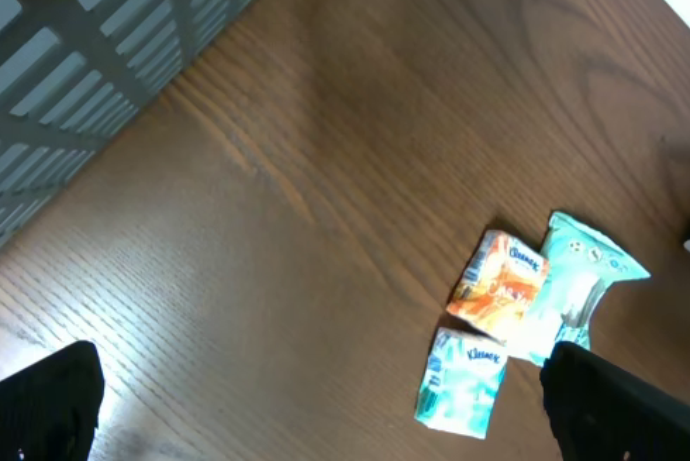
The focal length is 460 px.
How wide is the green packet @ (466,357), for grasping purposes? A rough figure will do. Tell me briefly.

The breadth of the green packet @ (466,357) is about 5 centimeters.

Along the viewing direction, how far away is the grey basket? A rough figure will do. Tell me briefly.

Looking through the camera, the grey basket is about 13 centimeters away.

